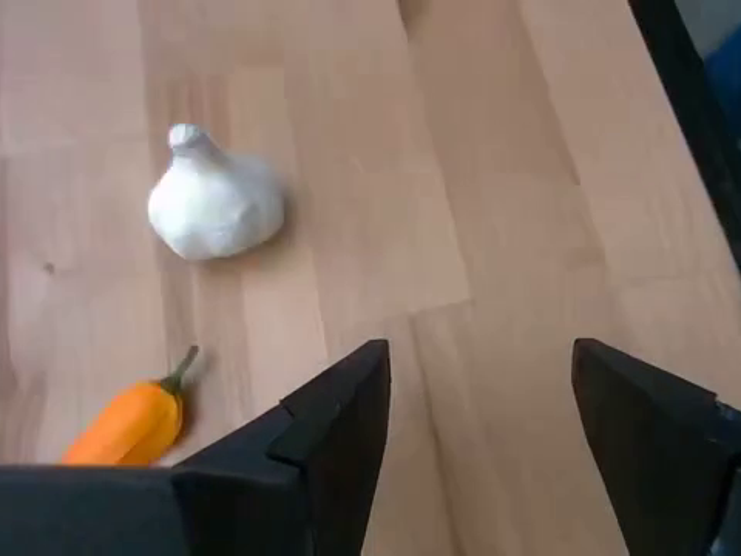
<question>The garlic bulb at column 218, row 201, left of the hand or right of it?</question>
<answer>For the garlic bulb at column 218, row 201, it's left.</answer>
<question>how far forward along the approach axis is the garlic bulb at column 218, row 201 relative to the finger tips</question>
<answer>37 millimetres.</answer>
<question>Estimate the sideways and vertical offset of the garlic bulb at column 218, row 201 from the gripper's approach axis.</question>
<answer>Shift 69 millimetres to the left and 30 millimetres up.</answer>
